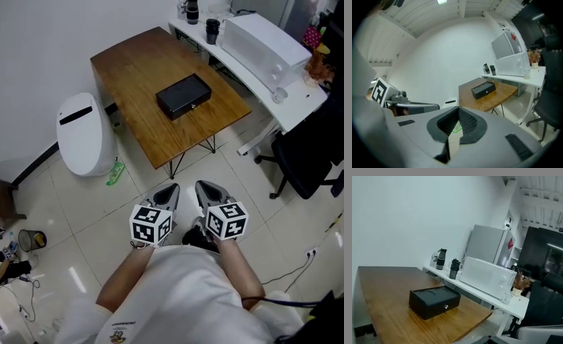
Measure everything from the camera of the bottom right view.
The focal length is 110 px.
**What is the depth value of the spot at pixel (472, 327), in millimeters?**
436 millimeters

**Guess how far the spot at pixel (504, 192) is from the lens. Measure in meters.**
2.057 meters

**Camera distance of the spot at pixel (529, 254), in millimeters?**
1250 millimeters

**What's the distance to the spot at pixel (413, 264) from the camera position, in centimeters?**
122.5 centimeters

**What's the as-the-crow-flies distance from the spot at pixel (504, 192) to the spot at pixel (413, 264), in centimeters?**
222.4 centimeters

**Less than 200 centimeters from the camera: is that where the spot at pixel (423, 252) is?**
Yes

